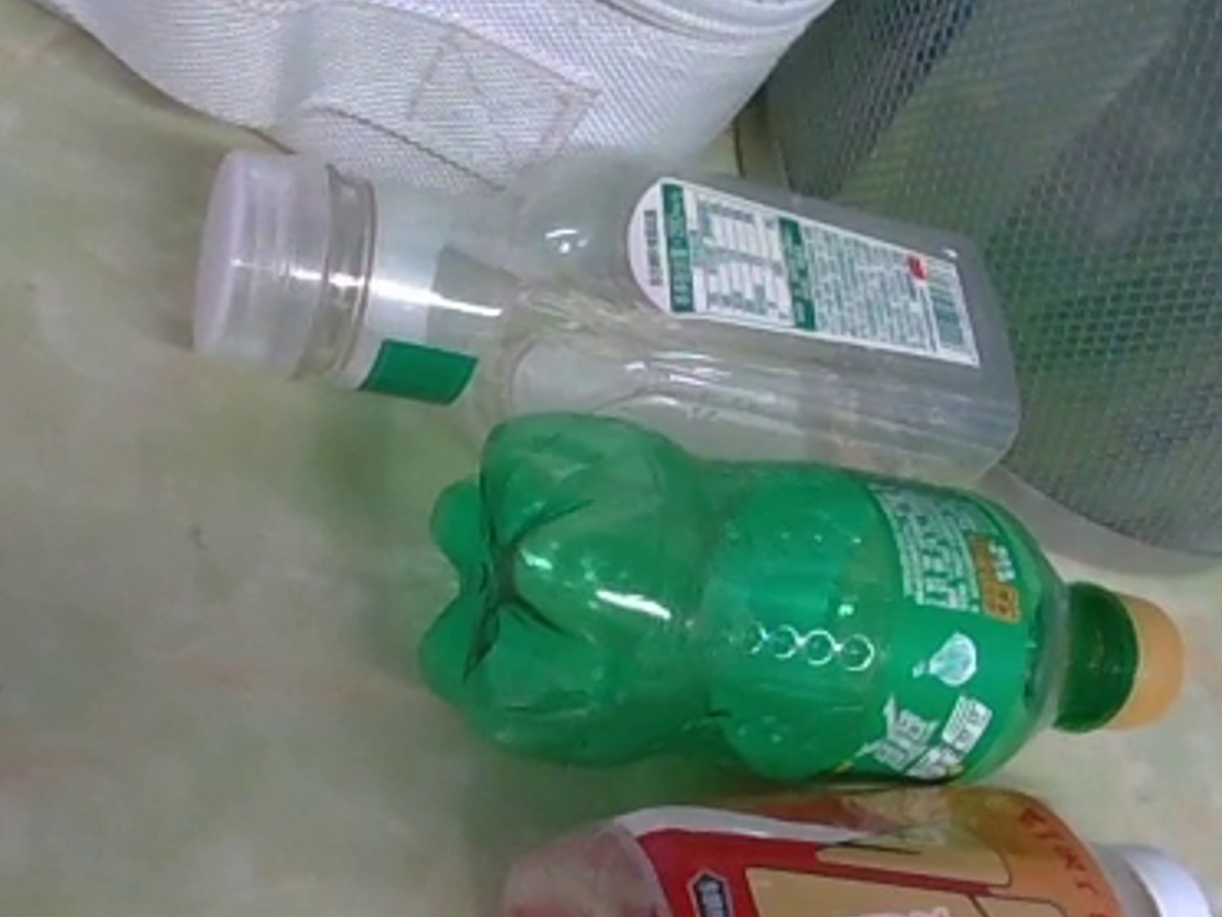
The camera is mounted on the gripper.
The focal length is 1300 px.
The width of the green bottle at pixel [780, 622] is 5.6 centimetres.
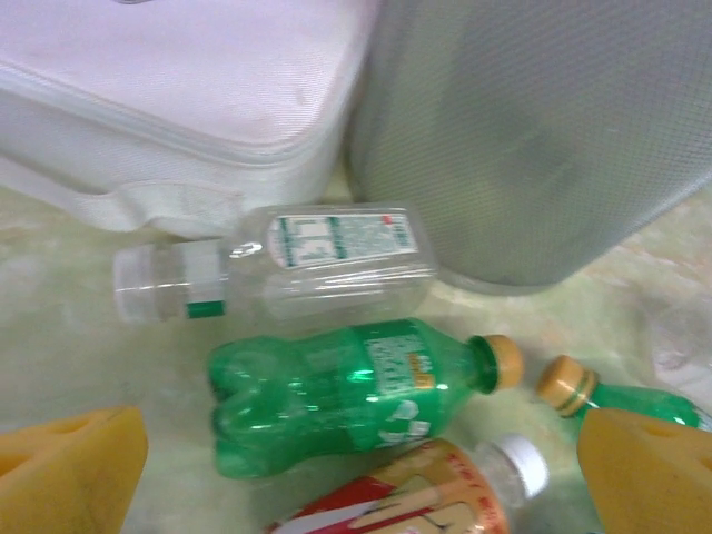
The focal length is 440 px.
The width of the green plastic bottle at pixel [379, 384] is 5.5 centimetres.
